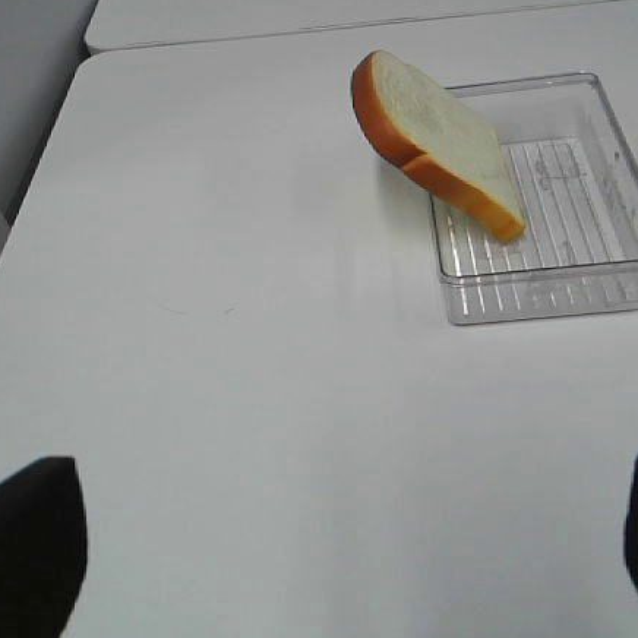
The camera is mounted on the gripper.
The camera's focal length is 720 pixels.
jaw tips to the bread slice at (436, 139) forward along the tool axis = 14.0 inches
the bread slice at (436, 139) lateral position vs fingertips = right: 2.2 inches
